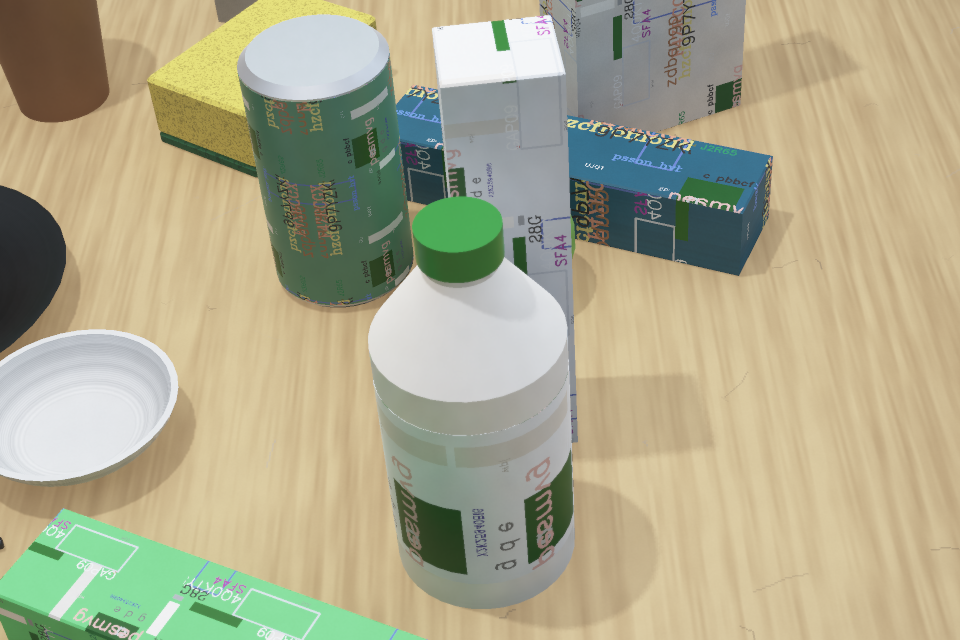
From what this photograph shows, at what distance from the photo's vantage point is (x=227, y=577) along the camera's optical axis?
1.869ft

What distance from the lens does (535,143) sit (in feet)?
1.823

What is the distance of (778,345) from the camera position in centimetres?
69.5

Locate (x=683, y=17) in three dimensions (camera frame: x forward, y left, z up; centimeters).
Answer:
(78.4, -10.2, 15.1)

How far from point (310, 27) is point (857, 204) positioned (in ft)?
0.918

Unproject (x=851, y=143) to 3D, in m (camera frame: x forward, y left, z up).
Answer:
(0.805, -0.191, 0.091)

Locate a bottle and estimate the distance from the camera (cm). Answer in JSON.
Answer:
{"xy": [475, 414], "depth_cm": 52.7}

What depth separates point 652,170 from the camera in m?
0.735

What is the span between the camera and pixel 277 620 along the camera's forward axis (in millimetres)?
553

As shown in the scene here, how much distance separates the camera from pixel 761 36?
0.887 meters

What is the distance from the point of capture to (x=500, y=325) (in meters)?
0.523

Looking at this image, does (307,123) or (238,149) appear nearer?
(307,123)

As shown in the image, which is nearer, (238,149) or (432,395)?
(432,395)

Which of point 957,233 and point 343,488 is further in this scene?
point 957,233

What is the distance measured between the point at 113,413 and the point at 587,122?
0.266 m

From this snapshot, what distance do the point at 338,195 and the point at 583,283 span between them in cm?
12.6

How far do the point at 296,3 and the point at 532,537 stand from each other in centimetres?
40.5

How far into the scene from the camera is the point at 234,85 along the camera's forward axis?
2.651ft
